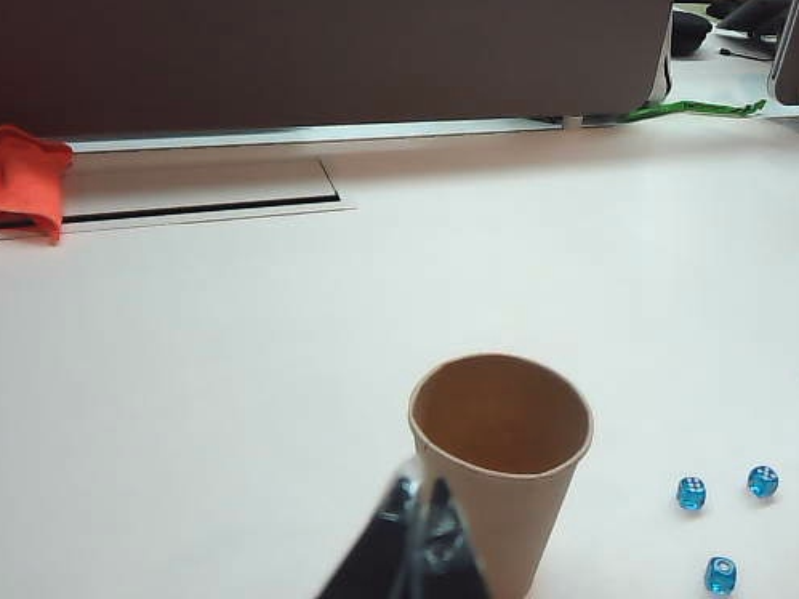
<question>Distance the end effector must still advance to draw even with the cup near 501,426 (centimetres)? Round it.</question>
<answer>about 19 centimetres</answer>
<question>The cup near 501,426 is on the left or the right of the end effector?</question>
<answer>right</answer>
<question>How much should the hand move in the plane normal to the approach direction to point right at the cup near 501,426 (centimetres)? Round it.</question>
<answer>right by 1 centimetre, down by 18 centimetres</answer>
